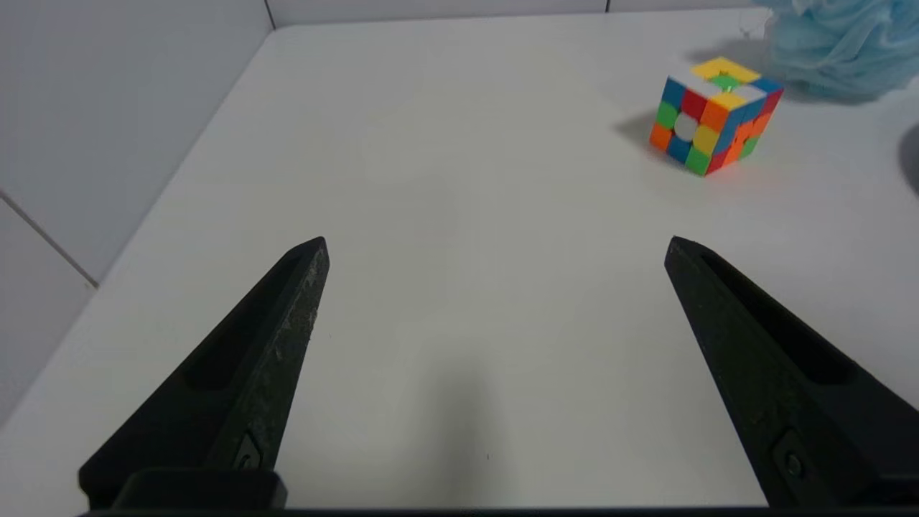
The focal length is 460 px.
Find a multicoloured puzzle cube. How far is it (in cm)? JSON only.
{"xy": [719, 101], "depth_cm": 29.9}
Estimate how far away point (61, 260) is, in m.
0.266
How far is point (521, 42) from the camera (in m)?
0.489
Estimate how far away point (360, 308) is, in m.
0.274
